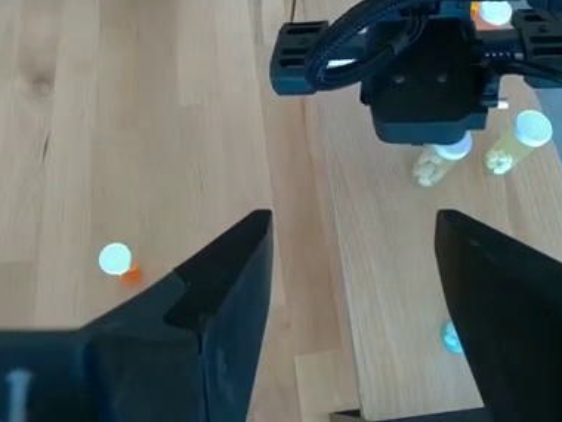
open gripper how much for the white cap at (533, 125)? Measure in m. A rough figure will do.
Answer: 0.03 m
